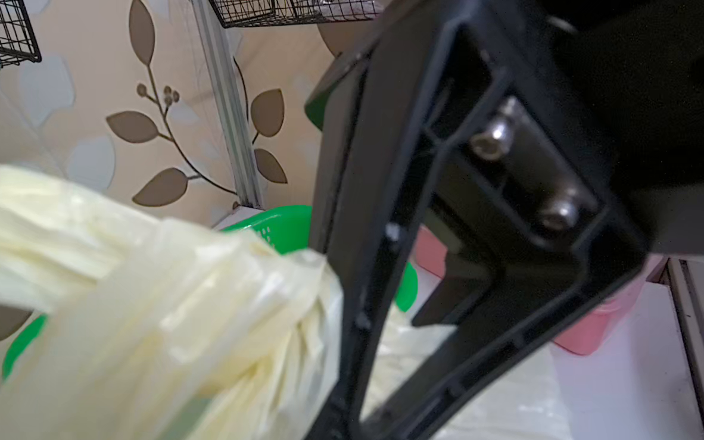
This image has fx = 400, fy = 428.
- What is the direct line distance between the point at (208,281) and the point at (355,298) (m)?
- 0.024 m
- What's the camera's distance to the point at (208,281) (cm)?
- 5.8 cm
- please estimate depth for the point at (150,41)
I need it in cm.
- 62.0 cm
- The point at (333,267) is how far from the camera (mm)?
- 72 mm
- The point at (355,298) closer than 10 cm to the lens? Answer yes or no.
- yes
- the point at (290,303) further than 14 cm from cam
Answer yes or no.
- no
